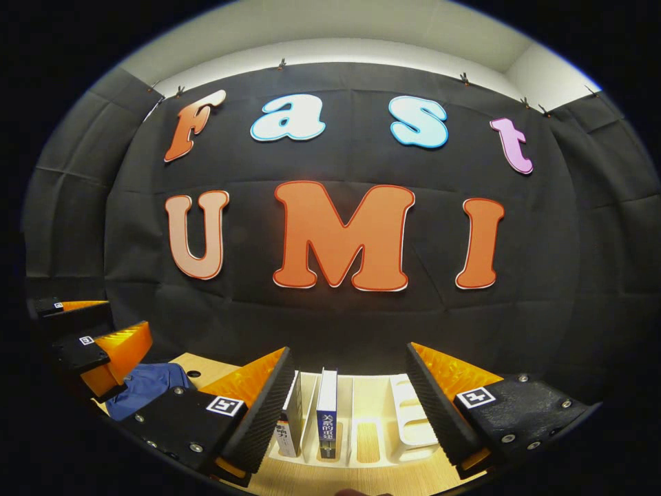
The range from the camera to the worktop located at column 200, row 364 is 64cm.
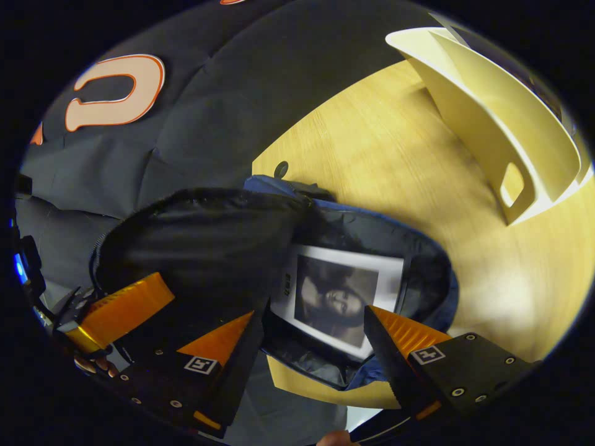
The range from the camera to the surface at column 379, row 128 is 31cm.
